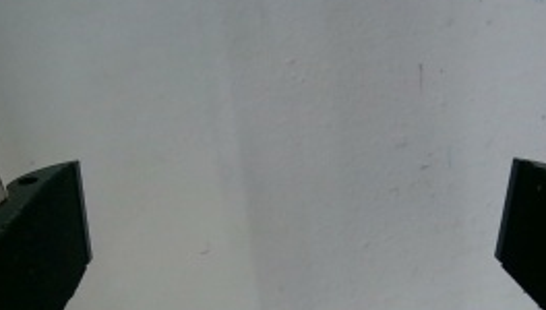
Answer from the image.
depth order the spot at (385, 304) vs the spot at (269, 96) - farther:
The spot at (385, 304).
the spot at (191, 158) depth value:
24.7 centimeters.
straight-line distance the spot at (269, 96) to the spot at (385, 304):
15.7 centimeters.
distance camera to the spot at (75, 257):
9.2 centimeters.
